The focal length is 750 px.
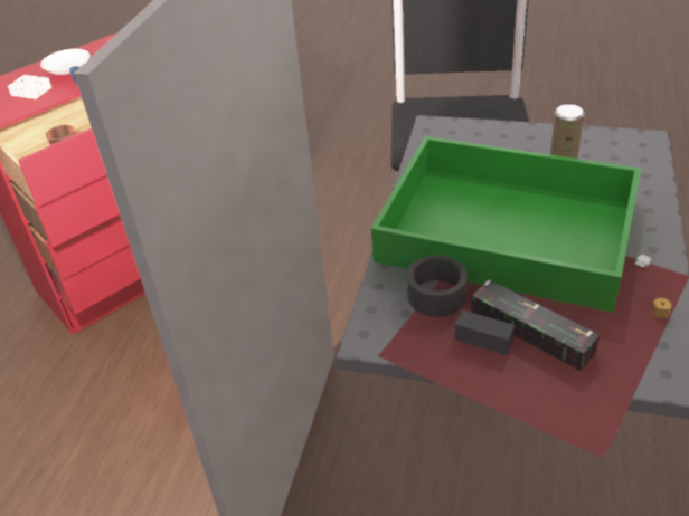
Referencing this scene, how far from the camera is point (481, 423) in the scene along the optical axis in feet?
6.832

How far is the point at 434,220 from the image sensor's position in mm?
1375

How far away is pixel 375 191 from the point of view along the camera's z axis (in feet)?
9.635

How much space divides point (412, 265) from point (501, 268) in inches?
5.62

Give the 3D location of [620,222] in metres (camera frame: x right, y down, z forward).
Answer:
(0.489, -0.063, 1.332)

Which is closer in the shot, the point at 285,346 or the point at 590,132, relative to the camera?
the point at 590,132

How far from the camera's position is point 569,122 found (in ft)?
4.490

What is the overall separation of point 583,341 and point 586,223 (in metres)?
0.322

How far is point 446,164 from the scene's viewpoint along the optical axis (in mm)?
1473

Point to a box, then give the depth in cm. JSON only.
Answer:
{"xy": [484, 332], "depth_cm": 111.6}

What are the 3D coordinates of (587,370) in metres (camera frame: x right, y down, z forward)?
(0.352, 0.162, 1.093)

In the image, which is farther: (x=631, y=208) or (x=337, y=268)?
(x=337, y=268)

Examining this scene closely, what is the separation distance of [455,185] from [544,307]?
0.388 m

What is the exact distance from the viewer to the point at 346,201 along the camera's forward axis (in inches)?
114.20

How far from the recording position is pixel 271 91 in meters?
1.517

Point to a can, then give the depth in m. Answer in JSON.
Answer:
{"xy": [567, 131], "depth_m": 1.382}

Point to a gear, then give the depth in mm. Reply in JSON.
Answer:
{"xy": [661, 308], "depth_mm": 1145}

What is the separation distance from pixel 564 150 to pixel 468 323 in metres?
0.469

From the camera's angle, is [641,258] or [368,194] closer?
[641,258]

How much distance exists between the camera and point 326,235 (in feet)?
9.037
